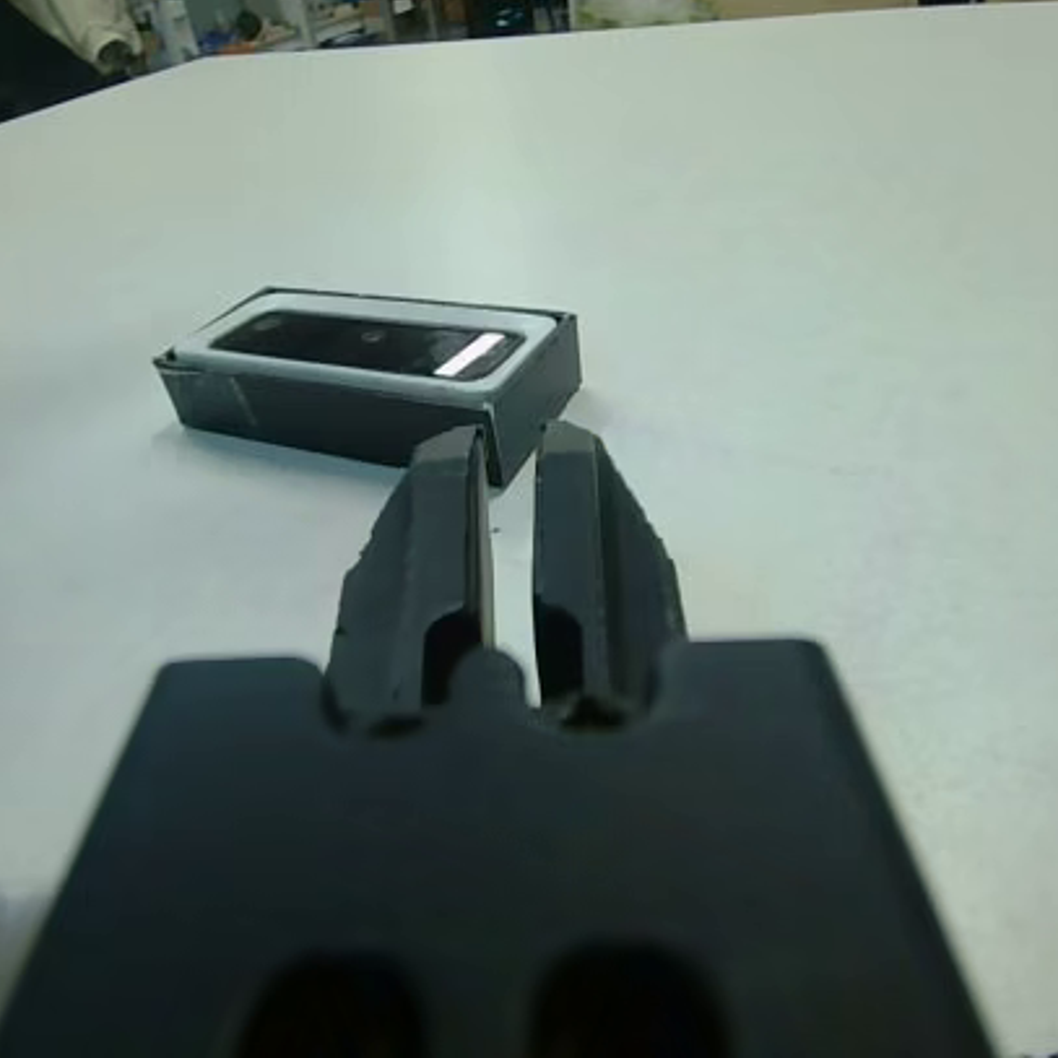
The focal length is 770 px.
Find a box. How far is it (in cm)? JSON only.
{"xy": [370, 370], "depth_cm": 19.0}
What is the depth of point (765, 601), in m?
0.144
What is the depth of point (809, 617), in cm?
13.9
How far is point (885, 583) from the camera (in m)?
0.143
